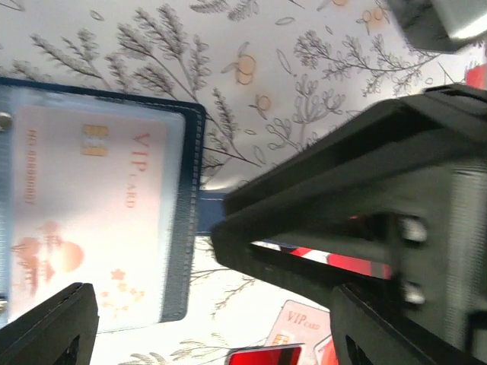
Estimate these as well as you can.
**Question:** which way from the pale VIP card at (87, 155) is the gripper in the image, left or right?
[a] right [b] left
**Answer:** a

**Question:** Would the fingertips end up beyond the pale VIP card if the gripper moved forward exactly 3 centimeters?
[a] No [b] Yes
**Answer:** a

